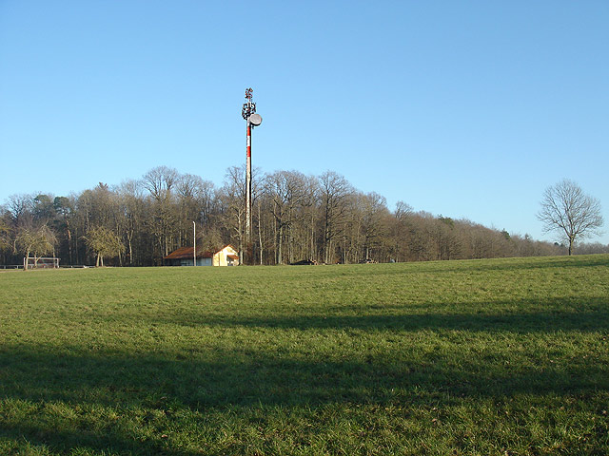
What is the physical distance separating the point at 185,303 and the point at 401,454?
42.6 feet

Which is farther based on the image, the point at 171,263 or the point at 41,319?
the point at 171,263

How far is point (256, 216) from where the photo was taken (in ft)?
253

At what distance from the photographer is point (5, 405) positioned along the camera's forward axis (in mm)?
5926

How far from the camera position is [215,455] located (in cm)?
434

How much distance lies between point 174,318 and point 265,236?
220 ft

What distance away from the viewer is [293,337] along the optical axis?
30.8 ft

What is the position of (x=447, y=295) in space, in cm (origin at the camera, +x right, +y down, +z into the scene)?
(488, 232, 1471)

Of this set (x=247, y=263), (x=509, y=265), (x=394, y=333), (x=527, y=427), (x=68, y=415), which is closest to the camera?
(x=527, y=427)

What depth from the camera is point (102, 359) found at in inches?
323

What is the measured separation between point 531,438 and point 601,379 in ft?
7.33

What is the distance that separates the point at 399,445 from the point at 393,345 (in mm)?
3994

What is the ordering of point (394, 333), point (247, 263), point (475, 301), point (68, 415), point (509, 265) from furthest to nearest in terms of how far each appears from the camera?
point (247, 263) → point (509, 265) → point (475, 301) → point (394, 333) → point (68, 415)

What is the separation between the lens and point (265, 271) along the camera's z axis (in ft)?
112

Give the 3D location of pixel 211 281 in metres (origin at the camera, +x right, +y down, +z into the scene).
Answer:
(-5.40, 3.13, 25.16)

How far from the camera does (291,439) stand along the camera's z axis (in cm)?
458

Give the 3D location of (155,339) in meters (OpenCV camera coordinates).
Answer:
(-3.41, 2.56, 9.91)

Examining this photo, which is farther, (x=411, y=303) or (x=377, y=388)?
(x=411, y=303)

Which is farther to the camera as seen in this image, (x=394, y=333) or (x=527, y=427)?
(x=394, y=333)

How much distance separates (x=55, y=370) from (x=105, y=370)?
897 mm

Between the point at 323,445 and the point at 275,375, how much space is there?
7.87 ft

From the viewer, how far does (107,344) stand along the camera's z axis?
377 inches

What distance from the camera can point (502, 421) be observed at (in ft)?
15.4
